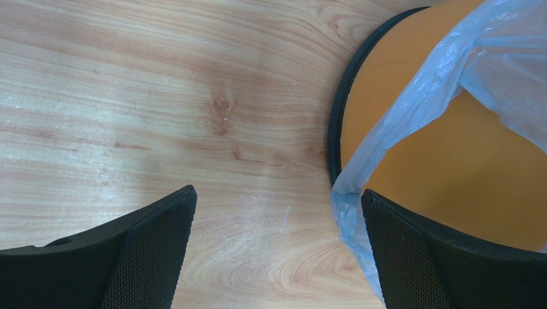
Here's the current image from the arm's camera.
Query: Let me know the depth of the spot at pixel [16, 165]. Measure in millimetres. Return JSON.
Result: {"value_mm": 156}
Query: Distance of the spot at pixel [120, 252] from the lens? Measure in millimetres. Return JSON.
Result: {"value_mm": 81}
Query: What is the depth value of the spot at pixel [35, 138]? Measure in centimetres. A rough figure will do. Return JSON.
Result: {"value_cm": 16}
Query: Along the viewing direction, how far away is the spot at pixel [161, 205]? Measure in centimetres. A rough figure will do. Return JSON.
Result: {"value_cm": 12}
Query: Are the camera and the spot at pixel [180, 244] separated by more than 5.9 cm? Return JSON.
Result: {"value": true}
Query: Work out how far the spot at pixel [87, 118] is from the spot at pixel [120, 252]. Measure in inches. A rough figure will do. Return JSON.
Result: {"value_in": 5}
